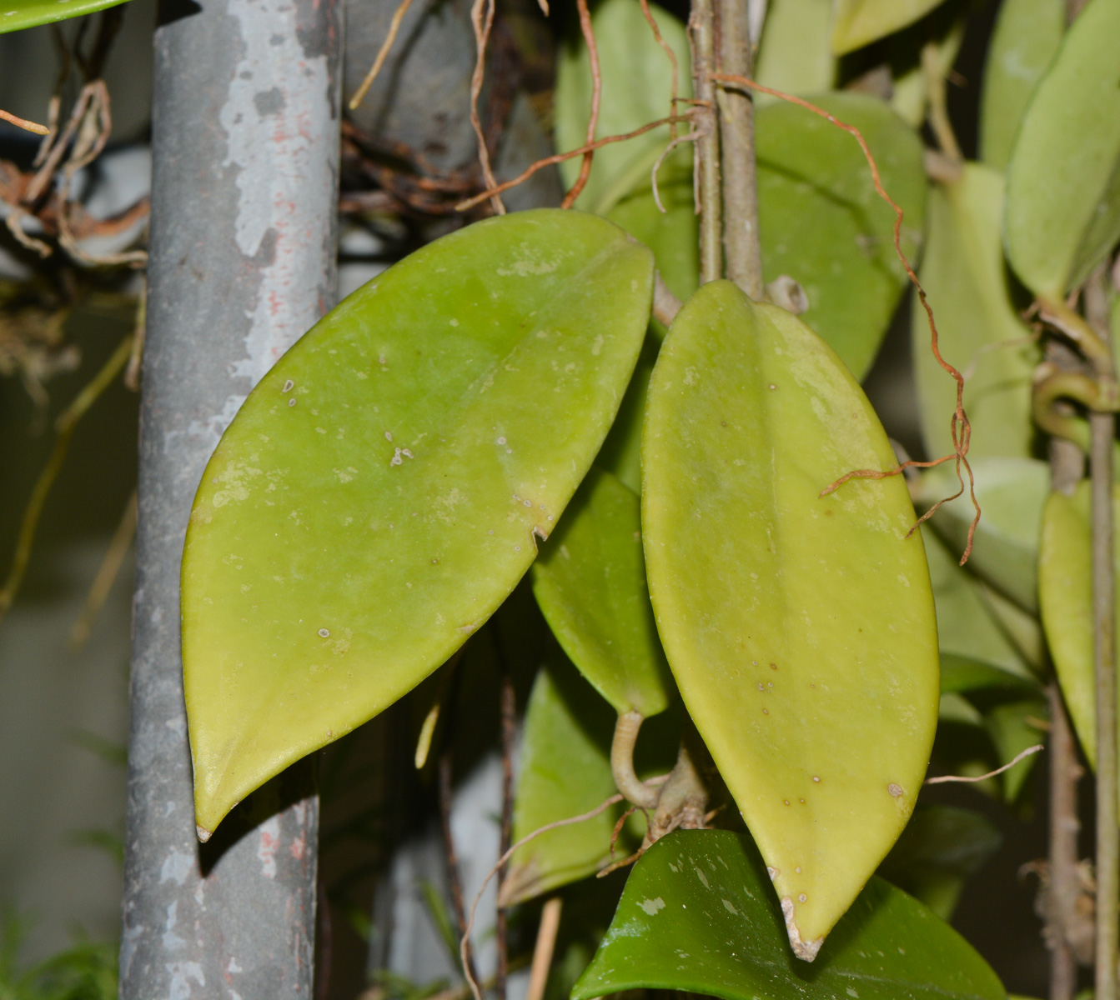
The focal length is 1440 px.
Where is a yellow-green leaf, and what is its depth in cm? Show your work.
Pixel: (787, 594)
Edge pixels: (720, 281), (849, 902)
Span in the image = sqrt((849 - 720)^2 + (902 - 281)^2) = 634 px
Physical span ≈ 10.2 cm
Distance from the camera = focal length * physical span / span in the image = 1440 * 10.2 / 634 = 23.2 cm
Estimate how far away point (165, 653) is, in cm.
24.8
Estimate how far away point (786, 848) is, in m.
0.207
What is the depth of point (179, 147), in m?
0.264
